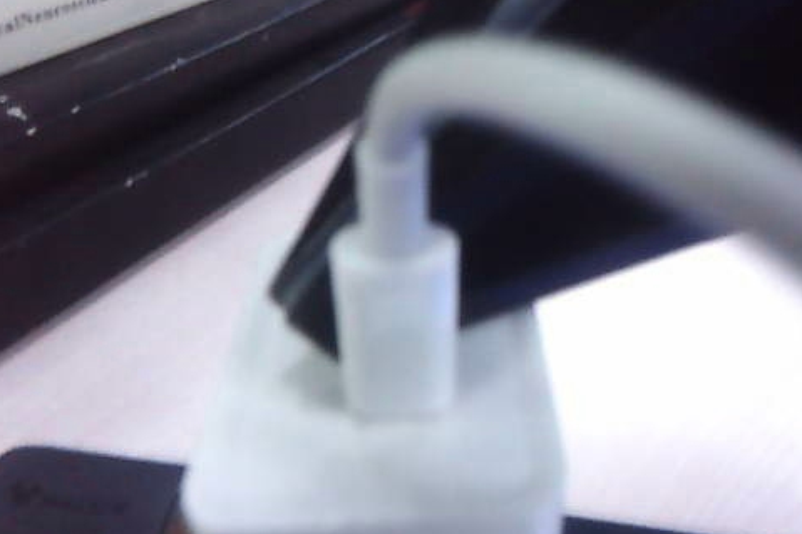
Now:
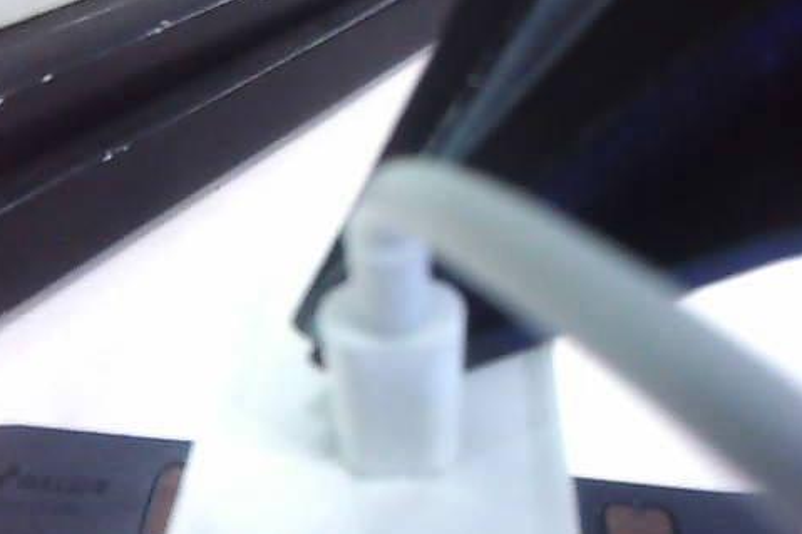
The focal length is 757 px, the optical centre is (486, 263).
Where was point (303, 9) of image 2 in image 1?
[300, 48]
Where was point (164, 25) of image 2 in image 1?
[179, 62]
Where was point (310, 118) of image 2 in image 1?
[308, 150]
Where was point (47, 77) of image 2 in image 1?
[75, 109]
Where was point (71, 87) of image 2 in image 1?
[93, 120]
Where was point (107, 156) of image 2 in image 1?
[128, 182]
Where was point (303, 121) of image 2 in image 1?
[302, 153]
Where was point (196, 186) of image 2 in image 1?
[205, 213]
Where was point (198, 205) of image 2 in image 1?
[207, 231]
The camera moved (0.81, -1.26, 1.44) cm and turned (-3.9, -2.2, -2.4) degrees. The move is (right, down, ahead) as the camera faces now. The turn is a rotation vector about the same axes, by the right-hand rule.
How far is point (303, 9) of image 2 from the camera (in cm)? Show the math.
In image 1: (300, 48)
Lens distortion: small
Corrected for the turn = (300, 48) rotated by (3.9, 2.2, 2.4) degrees = (337, -14)
Disparity in x = 337 - 303 = 34 px
Pixels from centre = 337 - 486 = -149 px
Depth = (focal length · move right - pixels from centre · move ahead) / disparity = (757 · 0.81 - (-149) · 1.44) / 34 = (613.17 - (-214.56)) / 34 = 827.73 / 34 = 24.3 cm
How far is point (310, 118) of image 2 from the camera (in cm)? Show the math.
In image 1: (308, 150)
Lens distortion: small
Corrected for the turn = (308, 150) rotated by (3.9, 2.2, 2.4) degrees = (342, 91)
Disparity in x = 342 - 310 = 32 px
Pixels from centre = 342 - 486 = -144 px
Depth = (focal length · move right - pixels from centre · move ahead) / disparity = (757 · 0.81 - (-144) · 1.44) / 32 = (613.17 - (-207.36)) / 32 = 820.53 / 32 = 25.6 cm
